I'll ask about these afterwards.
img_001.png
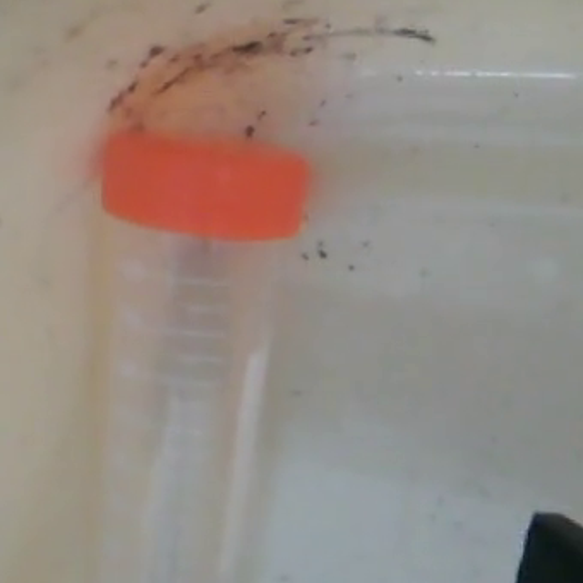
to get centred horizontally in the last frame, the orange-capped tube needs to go right.
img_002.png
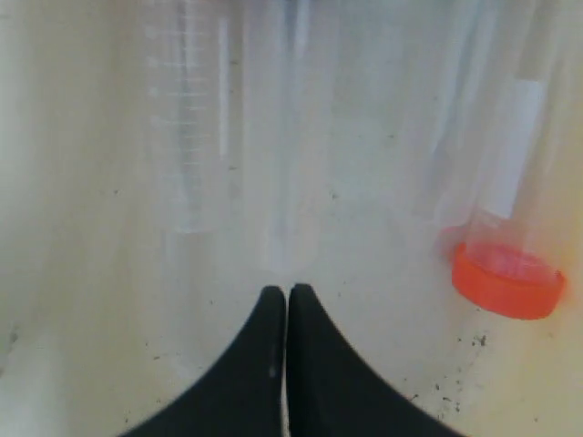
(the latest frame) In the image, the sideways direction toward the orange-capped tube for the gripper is right.
